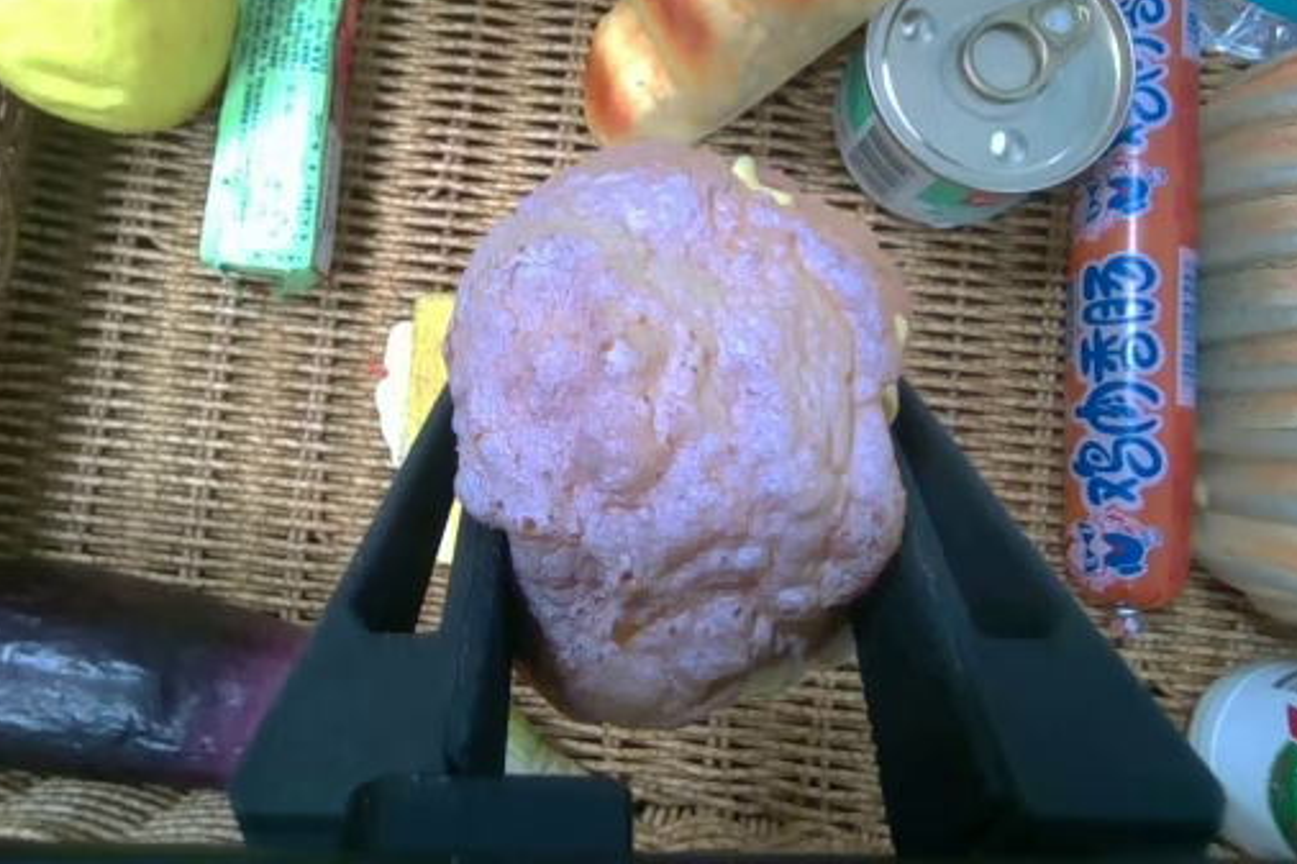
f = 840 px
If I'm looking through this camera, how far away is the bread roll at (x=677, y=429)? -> 75 millimetres
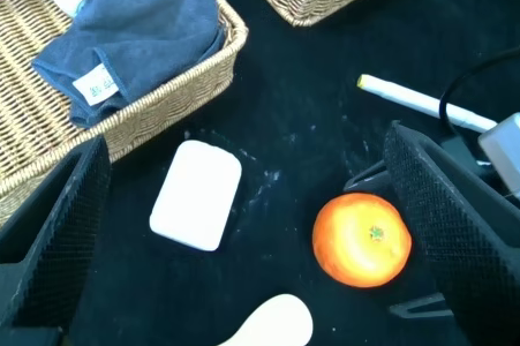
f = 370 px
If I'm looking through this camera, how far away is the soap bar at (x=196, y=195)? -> 306 millimetres
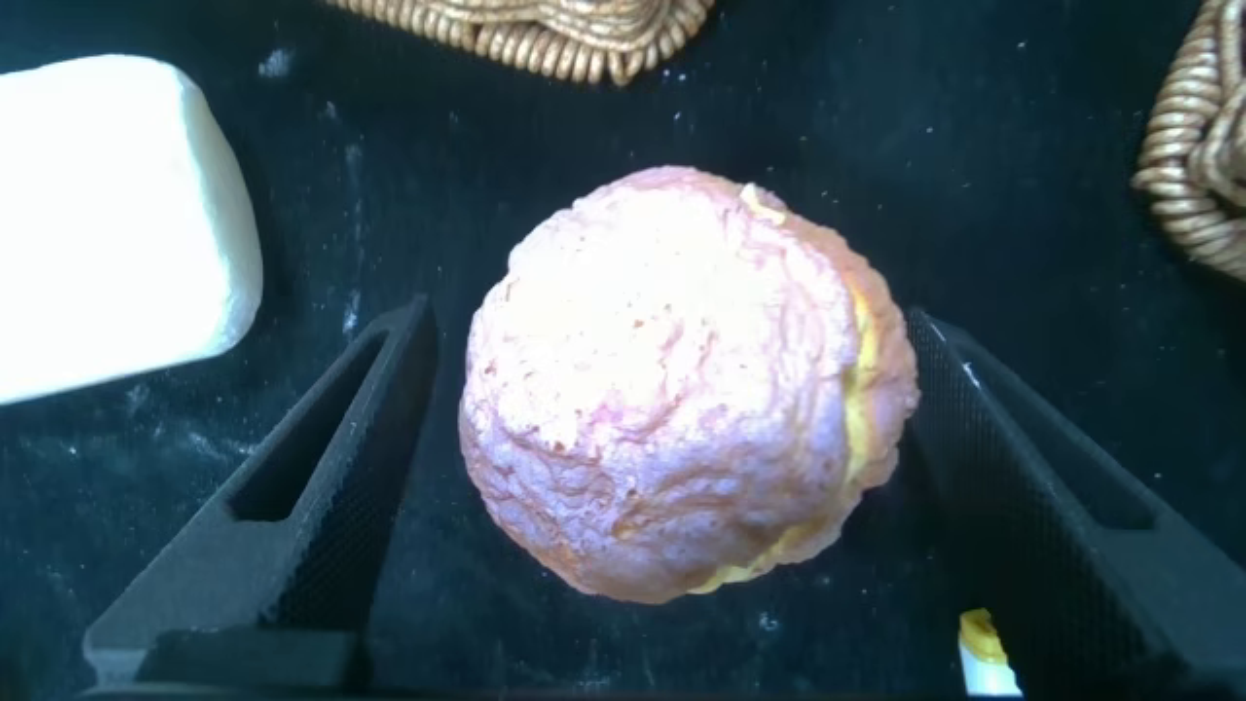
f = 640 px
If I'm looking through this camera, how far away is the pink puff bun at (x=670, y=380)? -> 81 millimetres
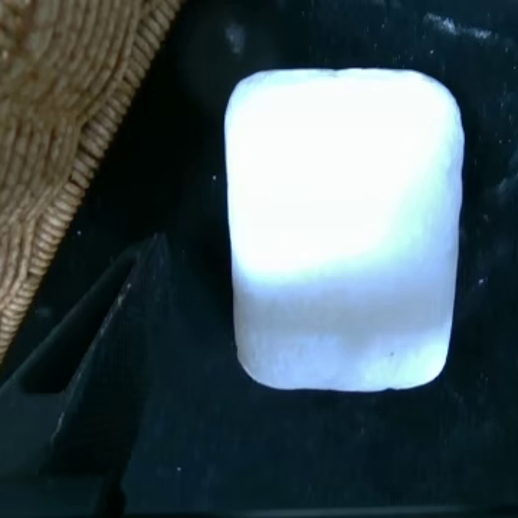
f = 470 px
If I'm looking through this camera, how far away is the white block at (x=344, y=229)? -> 116 millimetres
